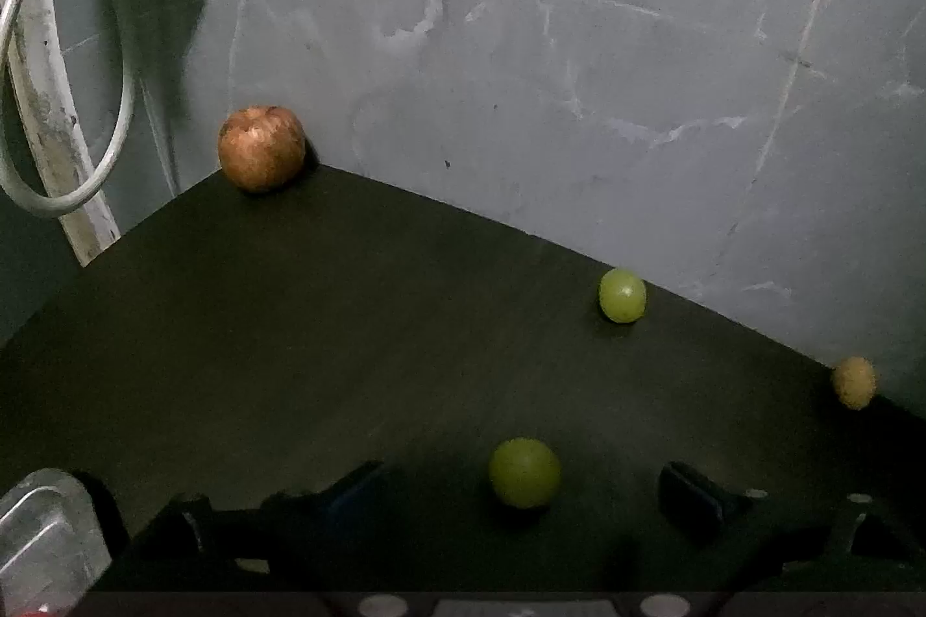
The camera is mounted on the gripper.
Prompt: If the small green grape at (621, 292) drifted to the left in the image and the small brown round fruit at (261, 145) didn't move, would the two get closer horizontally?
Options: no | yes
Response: yes

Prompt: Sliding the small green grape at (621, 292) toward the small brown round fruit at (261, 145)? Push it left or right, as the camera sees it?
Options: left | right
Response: left

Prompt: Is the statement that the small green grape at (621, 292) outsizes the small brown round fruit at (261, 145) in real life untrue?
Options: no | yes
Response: yes

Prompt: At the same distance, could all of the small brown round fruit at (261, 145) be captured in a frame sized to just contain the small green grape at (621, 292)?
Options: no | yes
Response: no

